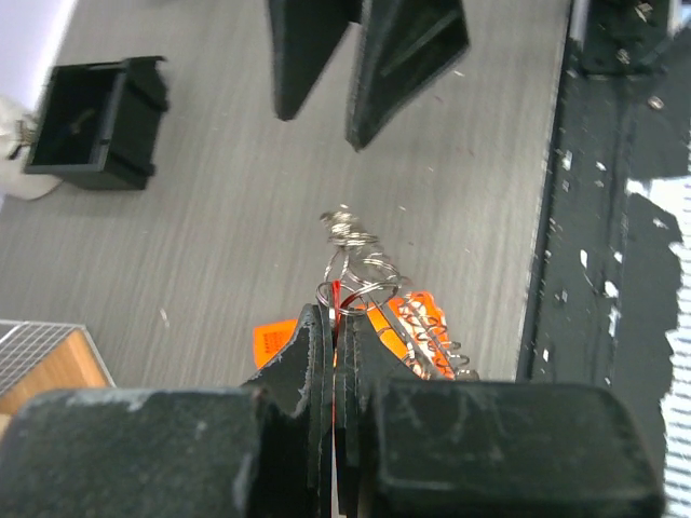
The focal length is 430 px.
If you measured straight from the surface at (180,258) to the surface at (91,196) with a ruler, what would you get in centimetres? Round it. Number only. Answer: 17
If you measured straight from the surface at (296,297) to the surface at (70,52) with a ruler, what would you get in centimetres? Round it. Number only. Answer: 53
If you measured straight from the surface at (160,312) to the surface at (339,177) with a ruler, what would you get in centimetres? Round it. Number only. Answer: 25
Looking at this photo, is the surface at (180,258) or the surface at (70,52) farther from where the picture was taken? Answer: surface at (70,52)
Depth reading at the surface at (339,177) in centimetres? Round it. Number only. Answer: 45
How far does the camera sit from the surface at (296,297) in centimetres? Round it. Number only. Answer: 44
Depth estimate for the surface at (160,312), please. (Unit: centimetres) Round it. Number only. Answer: 48
